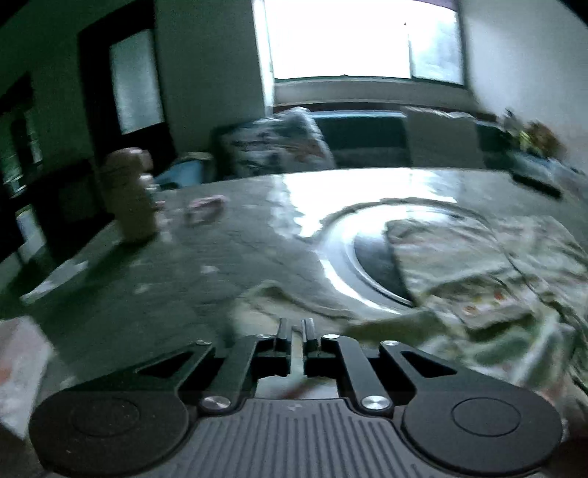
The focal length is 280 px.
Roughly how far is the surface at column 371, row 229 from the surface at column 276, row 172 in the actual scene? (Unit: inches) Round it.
50in
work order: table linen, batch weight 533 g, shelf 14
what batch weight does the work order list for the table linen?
the batch weight is listed as 533 g.
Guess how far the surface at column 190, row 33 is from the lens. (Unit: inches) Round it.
55in
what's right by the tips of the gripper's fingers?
a pale cloth
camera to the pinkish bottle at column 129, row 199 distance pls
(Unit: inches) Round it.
15in
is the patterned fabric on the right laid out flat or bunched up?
it's bunched up and wrinkled.
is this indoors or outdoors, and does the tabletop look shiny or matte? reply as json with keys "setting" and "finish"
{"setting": "indoors", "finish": "shiny"}
